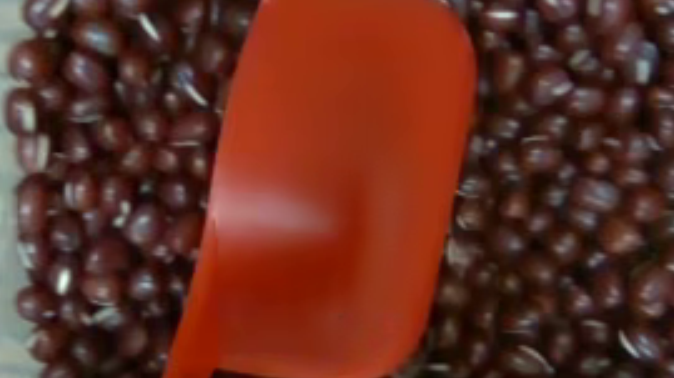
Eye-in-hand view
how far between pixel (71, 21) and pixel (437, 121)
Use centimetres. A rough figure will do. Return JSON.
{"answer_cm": 6}
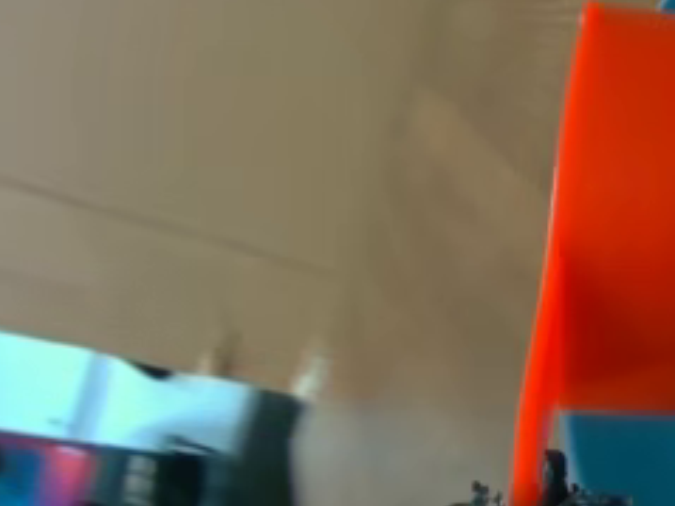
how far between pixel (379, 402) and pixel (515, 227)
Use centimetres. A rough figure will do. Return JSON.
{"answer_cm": 25}
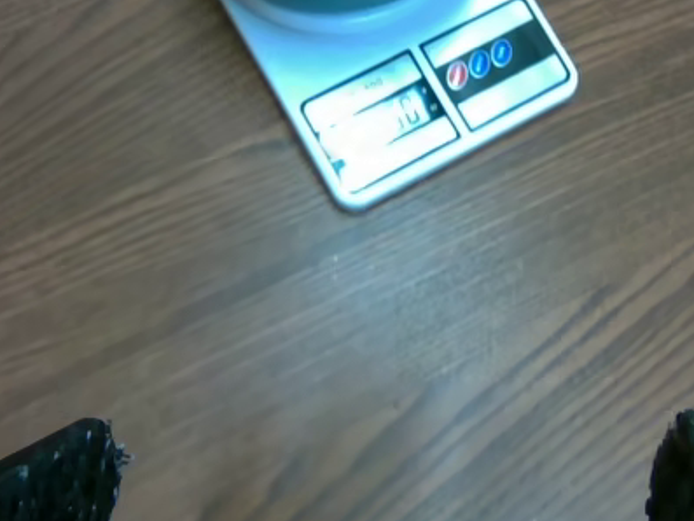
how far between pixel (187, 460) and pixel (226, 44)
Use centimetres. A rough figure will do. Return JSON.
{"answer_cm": 23}
